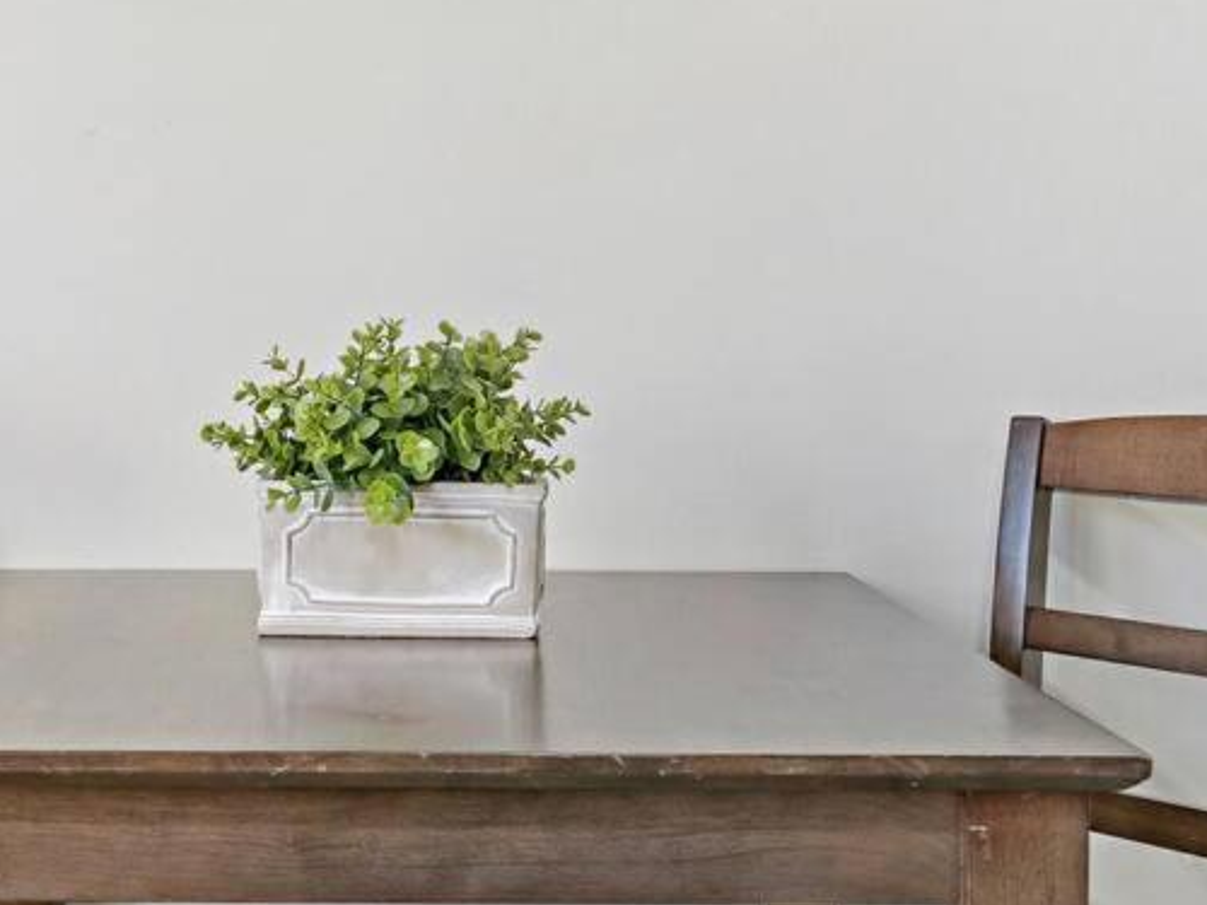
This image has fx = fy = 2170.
<question>how long the rectangular planter at (406, 568) in real life
Use a full sentence.</question>
<answer>The real-world length of the rectangular planter at (406, 568) comes to approximately 0.17m.</answer>
<question>In the real world, how wide is the potted plant at (404, 483)? Use a full sentence.</question>
<answer>The span of the potted plant at (404, 483) from edge to edge is 0.20m.</answer>
<question>How long is it, the green plant at (399, 418)? Use a full sentence.</question>
<answer>Lengthwise, the green plant at (399, 418) comes in at around 0.23m.</answer>
<question>nearer the camera? the table apron at (377, 841) or the potted plant at (404, 483)
Use a full sentence.</question>
<answer>Between the table apron at (377, 841) and the potted plant at (404, 483), the one more in the foreground is the table apron.</answer>
<question>Say how far the table apron at (377, 841) is from the rectangular planter at (406, 568). Use a full sentence.</question>
<answer>The table apron at (377, 841) and the rectangular planter at (406, 568) are 0.25m apart.</answer>
